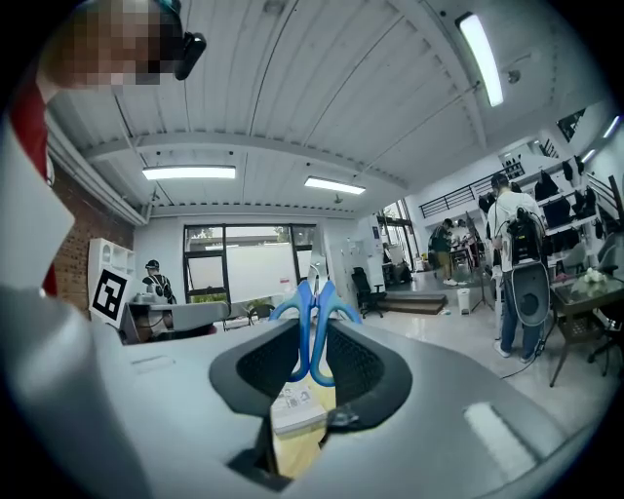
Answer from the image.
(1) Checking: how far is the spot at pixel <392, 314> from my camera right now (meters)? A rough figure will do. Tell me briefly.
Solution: 2.7m from the camera.
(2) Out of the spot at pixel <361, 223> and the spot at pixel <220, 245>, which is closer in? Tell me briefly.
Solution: The spot at pixel <220, 245> is closer.
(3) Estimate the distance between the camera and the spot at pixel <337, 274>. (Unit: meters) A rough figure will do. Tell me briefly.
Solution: The camera is 3.5m from the spot at pixel <337, 274>.
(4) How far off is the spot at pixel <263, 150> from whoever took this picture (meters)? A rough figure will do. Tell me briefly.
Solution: I'd say 1.5m.
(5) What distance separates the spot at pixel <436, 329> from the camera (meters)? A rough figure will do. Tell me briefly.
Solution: Roughly 1.6m.
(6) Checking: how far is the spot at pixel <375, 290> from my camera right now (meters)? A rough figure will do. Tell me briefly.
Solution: About 3.4m from the camera.
